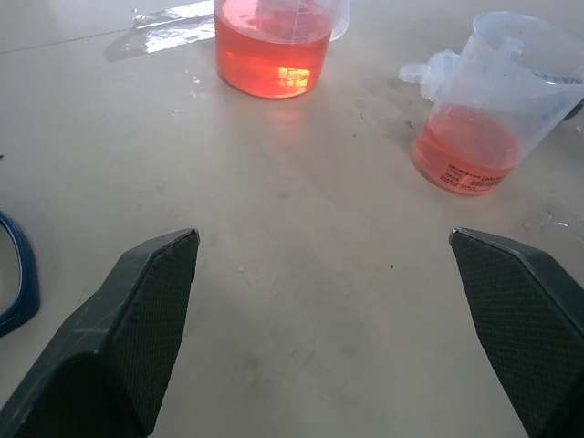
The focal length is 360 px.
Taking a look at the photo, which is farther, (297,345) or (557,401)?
(297,345)

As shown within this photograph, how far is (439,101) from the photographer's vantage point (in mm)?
221

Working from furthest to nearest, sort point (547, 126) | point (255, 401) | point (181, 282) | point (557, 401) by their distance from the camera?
point (547, 126) → point (255, 401) → point (181, 282) → point (557, 401)

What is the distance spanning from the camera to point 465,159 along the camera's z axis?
219 millimetres

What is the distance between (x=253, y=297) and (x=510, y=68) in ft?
0.54

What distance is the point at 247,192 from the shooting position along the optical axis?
0.20 metres

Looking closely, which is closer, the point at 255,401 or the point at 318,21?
the point at 255,401

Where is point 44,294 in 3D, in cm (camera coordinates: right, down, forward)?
(-10.1, 3.1, 14.4)

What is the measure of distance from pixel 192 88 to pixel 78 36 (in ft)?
0.34

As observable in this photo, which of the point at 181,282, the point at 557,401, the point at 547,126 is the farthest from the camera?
the point at 547,126

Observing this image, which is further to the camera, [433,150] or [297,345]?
[433,150]

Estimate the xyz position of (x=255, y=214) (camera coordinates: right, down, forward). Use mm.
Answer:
(-20, -2, 186)

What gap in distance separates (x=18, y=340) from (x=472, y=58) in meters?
0.24

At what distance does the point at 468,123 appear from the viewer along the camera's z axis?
20.4 centimetres

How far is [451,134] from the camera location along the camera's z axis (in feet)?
0.71

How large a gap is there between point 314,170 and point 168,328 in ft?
0.50

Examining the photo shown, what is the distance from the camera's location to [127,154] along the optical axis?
0.20 m

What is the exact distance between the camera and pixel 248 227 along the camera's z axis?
18.0cm

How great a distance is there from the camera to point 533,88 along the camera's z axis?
0.18m

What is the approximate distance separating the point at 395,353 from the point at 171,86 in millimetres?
212

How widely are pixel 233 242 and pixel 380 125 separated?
142mm

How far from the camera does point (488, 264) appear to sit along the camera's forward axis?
0.259 feet

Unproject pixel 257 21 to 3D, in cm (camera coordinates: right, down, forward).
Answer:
(-2.2, -12.1, 22.1)
